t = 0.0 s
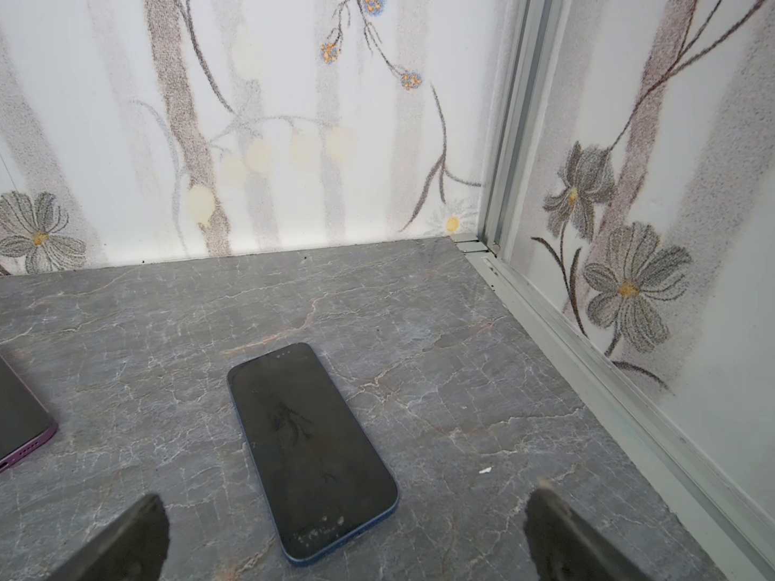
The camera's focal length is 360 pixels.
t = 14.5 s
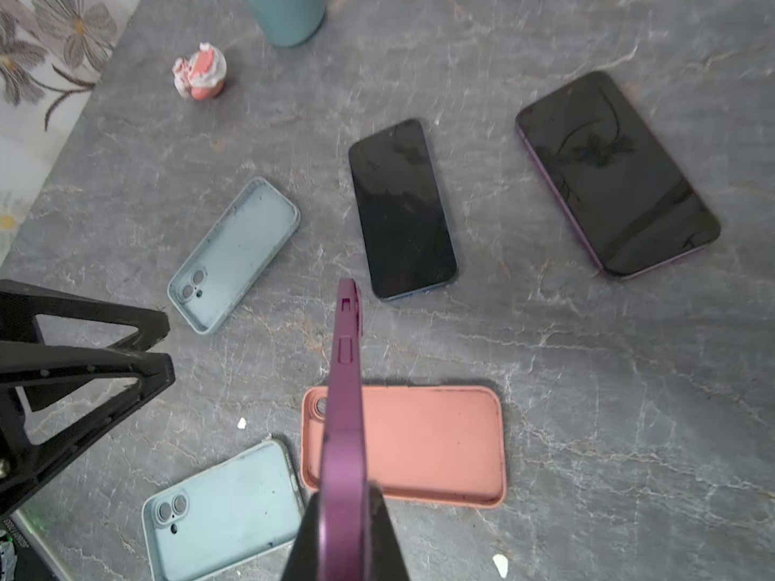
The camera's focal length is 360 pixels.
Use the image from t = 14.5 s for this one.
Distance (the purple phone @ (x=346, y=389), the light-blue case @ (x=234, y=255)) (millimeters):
309
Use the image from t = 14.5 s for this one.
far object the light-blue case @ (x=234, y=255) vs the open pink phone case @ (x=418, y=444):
light-blue case
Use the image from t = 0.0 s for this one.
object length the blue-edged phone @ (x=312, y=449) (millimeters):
144
